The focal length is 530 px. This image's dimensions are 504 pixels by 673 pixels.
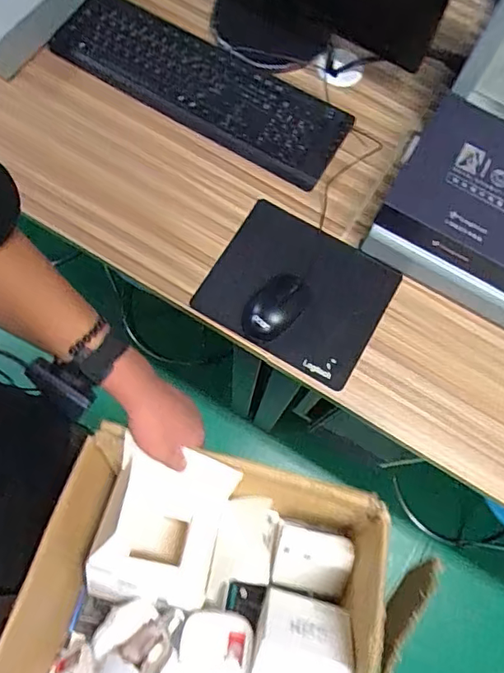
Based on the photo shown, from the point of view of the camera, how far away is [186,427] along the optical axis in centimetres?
55.0

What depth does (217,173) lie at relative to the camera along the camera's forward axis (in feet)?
2.599

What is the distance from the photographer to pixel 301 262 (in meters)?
0.767

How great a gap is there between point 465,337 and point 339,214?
0.253 metres

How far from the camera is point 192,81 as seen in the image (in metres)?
0.813

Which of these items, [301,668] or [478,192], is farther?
[478,192]

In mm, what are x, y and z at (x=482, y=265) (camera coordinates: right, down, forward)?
(290, -89, 661)

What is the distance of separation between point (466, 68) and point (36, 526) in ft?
2.521

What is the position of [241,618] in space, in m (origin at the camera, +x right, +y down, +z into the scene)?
(-0.011, 0.315, 0.593)

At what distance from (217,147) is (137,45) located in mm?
211

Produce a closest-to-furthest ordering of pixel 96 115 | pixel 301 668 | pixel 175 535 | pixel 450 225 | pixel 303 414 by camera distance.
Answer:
pixel 301 668, pixel 450 225, pixel 175 535, pixel 96 115, pixel 303 414

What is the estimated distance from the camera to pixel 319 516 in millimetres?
645

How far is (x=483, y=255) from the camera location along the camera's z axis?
25.67 inches

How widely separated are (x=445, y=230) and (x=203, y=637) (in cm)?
55.5

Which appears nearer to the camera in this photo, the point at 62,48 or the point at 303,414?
the point at 62,48

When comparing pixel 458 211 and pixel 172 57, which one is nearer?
pixel 458 211

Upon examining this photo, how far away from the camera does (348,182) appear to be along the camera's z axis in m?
0.791

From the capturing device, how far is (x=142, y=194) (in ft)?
2.535

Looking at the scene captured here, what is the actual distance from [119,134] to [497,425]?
2.255 feet

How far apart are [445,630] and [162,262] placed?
4.313ft

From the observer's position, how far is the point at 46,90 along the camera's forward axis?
0.833 metres

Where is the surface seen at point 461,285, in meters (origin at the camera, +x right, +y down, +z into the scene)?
(0.283, -0.069, 0.708)

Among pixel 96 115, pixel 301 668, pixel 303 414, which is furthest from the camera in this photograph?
pixel 303 414
